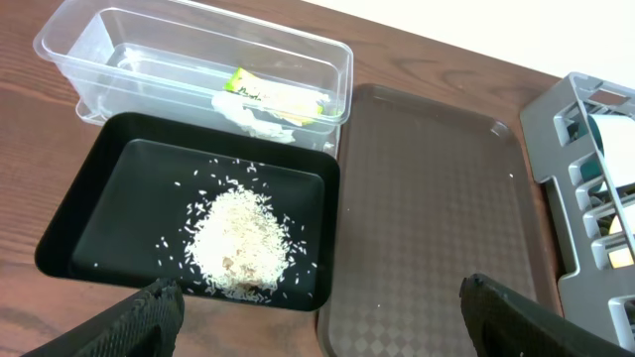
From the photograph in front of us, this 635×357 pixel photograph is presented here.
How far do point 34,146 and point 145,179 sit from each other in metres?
0.13

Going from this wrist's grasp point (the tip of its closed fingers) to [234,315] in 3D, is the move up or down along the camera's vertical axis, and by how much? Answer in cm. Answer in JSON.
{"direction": "down", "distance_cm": 10.7}

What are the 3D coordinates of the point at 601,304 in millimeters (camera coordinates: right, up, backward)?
(330, -148, -374)

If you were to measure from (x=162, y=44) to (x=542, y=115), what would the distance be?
597 millimetres

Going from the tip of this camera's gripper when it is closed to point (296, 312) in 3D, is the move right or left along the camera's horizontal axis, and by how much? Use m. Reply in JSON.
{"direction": "left", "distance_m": 0.025}

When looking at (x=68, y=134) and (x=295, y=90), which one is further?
(x=295, y=90)

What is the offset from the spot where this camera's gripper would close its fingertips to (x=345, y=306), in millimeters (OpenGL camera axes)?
(29, -108, -260)

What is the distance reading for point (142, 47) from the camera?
0.44 metres

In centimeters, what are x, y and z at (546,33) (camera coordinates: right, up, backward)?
(42.6, 27.5, -60.1)

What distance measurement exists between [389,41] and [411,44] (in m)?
0.04

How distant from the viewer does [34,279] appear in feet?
1.00

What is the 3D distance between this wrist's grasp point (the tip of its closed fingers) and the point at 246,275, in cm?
26.8

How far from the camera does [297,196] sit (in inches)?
15.93

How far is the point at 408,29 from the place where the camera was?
62.3cm

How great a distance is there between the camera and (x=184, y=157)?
0.40 m

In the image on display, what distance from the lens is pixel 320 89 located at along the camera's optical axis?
479mm

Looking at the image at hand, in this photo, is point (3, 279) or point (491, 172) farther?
point (491, 172)

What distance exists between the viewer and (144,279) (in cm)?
32.3

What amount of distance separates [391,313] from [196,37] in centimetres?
41.8

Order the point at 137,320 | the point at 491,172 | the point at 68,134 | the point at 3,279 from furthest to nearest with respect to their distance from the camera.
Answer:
1. the point at 491,172
2. the point at 68,134
3. the point at 3,279
4. the point at 137,320

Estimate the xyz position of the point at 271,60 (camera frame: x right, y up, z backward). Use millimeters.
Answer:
(-67, 162, -441)

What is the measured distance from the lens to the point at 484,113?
56.2 cm

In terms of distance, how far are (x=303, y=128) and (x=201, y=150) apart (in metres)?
0.14

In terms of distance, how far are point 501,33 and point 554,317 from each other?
692mm

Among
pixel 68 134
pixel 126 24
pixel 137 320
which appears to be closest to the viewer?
pixel 137 320

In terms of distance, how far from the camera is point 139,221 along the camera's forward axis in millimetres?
348
